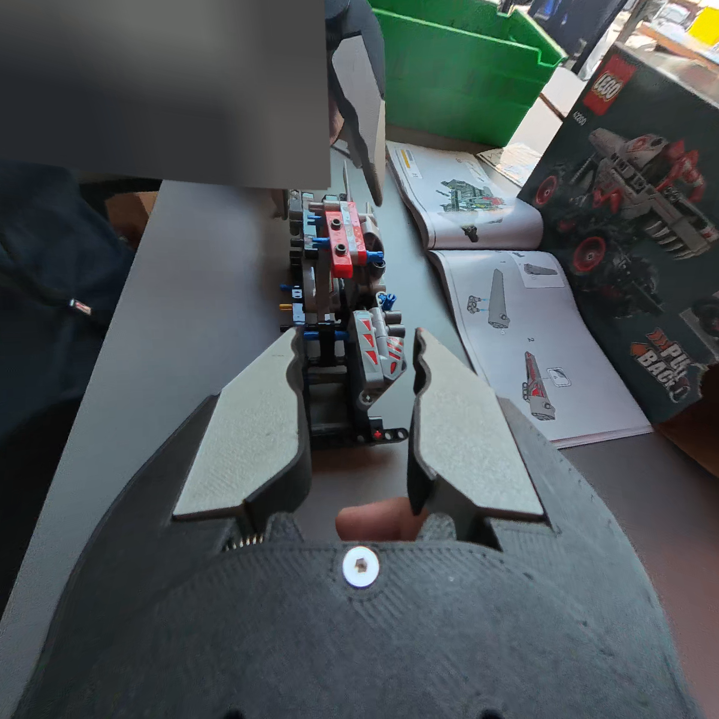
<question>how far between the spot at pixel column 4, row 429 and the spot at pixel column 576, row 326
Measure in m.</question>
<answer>0.431 meters</answer>
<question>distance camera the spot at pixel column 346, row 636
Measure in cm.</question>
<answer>4.2 centimeters</answer>
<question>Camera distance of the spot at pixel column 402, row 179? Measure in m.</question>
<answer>0.332 meters</answer>
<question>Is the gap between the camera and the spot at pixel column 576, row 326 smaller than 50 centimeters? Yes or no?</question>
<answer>yes</answer>
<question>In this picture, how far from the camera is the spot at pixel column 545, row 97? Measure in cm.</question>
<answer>58.6 centimeters</answer>
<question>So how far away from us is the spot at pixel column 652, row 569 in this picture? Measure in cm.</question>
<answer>17.5 centimeters</answer>
